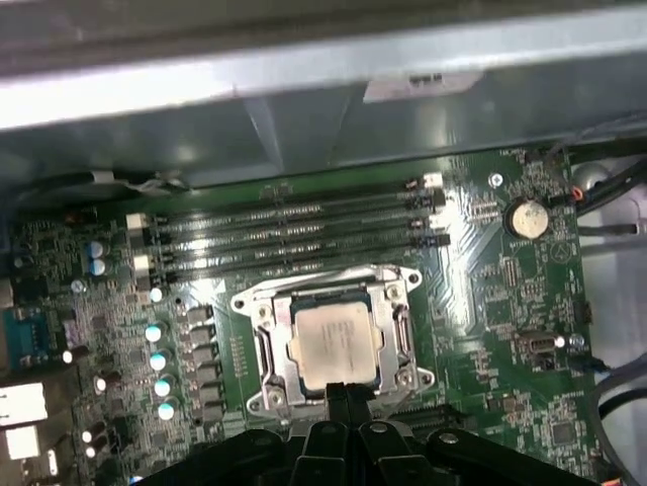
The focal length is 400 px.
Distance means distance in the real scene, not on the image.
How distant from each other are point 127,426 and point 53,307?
0.075 metres

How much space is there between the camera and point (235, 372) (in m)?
0.215

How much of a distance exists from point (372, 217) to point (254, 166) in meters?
0.067

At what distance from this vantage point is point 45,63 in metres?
0.062

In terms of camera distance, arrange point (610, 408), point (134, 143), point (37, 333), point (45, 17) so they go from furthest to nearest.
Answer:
1. point (610, 408)
2. point (37, 333)
3. point (134, 143)
4. point (45, 17)

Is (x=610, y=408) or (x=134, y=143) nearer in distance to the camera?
(x=134, y=143)

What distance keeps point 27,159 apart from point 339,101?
0.341 feet

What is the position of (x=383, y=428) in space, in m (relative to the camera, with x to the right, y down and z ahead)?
(0.018, 0.052, 0.115)

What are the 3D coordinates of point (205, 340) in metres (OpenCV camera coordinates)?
(-0.059, 0.048, 0.206)

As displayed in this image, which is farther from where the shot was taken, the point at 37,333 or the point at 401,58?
the point at 37,333

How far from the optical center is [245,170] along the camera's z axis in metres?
0.197

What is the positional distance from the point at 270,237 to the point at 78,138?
0.106 meters

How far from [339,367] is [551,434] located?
12.9 centimetres

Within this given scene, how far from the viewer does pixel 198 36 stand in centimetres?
6.3

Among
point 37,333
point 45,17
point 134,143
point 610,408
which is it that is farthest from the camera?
point 610,408

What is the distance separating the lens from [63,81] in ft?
0.204

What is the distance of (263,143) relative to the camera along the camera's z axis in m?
0.151

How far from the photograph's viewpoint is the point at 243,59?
6.3 cm

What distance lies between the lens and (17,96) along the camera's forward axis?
62 millimetres

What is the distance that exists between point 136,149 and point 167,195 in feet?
0.223

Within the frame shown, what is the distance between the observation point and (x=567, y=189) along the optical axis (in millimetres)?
213

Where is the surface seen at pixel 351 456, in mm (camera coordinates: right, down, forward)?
(8, 54, 103)

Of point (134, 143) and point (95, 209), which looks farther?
point (95, 209)
